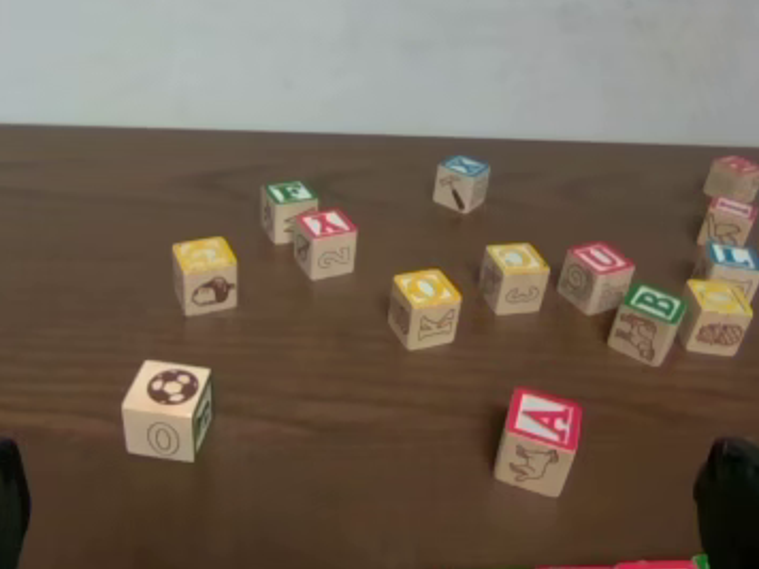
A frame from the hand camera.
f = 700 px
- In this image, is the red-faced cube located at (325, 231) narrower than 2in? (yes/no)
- Yes.
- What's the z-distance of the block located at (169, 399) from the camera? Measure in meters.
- 0.289m, roughly.
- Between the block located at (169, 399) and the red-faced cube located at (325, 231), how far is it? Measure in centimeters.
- 15.8cm or so.
